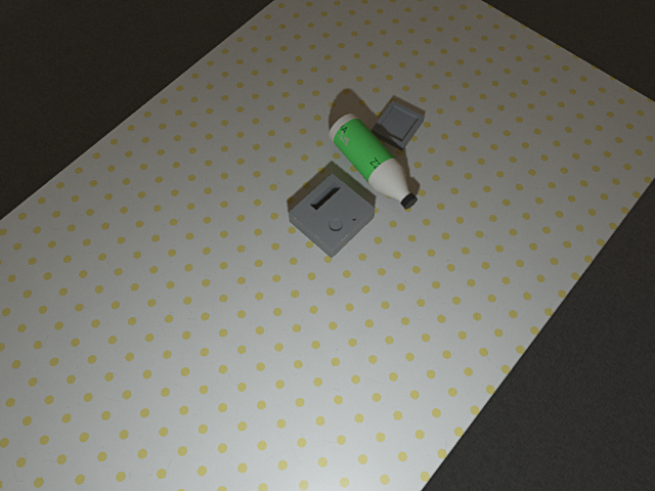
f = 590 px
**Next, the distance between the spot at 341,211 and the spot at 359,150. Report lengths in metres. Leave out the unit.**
0.121

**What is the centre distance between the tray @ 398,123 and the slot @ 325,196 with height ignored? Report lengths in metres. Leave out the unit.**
0.230

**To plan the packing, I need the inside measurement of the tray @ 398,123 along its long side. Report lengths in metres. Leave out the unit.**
0.070

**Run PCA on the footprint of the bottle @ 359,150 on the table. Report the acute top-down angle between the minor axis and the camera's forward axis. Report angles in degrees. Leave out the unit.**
54

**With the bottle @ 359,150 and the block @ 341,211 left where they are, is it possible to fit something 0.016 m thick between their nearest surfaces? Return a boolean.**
true

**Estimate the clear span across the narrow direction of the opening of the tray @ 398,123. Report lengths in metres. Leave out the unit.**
0.058

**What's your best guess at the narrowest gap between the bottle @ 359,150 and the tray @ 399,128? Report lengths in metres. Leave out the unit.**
0.019

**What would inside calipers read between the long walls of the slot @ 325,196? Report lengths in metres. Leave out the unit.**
0.018

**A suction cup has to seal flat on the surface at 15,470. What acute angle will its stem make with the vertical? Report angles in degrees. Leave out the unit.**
0

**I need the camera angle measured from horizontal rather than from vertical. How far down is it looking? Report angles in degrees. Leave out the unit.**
65

